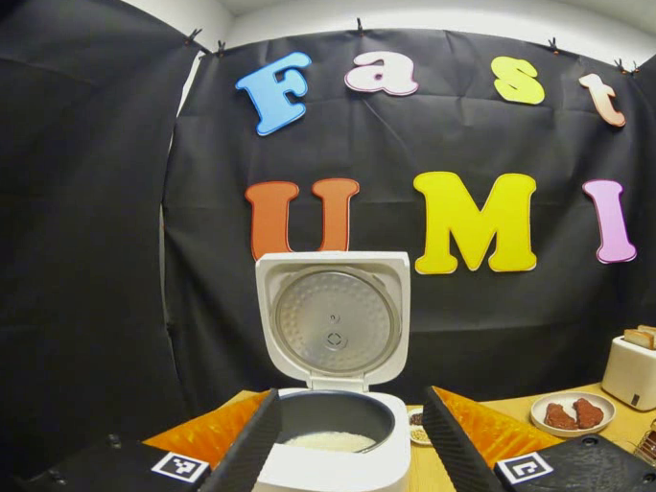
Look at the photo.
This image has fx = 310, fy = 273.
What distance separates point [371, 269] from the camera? Measured from the camera, point [371, 269] is 16.1 in away.
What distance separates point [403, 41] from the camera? Measured from the camera, point [403, 41] is 32.9 in away.
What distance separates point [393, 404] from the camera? Measured from the camera, point [393, 404] is 15.1 in away.
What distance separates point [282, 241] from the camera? Measured from the camera, point [282, 241] is 32.6 in away.
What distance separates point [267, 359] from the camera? Measured from the camera, point [267, 359] is 31.2 in away.
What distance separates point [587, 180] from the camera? Measured from the camera, point [587, 180] is 26.4 in away.
